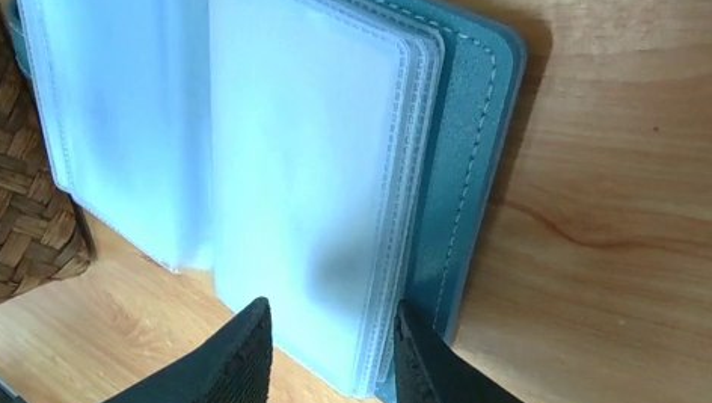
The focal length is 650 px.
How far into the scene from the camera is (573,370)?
12.6cm

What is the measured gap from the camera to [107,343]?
1.011ft

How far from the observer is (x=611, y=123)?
10.3 cm

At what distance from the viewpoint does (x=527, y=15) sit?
0.11 meters

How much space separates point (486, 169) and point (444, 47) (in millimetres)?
23

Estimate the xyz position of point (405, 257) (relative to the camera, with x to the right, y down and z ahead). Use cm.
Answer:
(1.0, 1.2, 13.6)

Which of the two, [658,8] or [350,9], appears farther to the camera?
[350,9]

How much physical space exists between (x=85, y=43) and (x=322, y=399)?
0.399ft

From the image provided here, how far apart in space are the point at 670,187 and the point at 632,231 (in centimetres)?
1.0

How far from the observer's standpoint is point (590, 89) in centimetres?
10.4

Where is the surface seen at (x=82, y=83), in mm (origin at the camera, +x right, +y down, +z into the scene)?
(-77, -33, 183)

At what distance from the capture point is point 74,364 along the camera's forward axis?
0.36 m

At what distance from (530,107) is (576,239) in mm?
25

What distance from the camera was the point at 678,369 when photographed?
0.11 meters

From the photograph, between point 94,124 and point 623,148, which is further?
point 94,124

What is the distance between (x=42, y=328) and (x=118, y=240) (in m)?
0.16

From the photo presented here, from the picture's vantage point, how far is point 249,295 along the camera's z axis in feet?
0.58

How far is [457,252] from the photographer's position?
0.13 m

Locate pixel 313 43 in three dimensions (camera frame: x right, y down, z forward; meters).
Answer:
(-0.008, -0.030, 0.126)

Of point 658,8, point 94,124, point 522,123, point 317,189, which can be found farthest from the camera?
point 94,124

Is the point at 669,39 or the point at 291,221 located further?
the point at 291,221

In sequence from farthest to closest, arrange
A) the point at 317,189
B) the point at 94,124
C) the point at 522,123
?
1. the point at 94,124
2. the point at 317,189
3. the point at 522,123

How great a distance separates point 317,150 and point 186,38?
0.145 ft
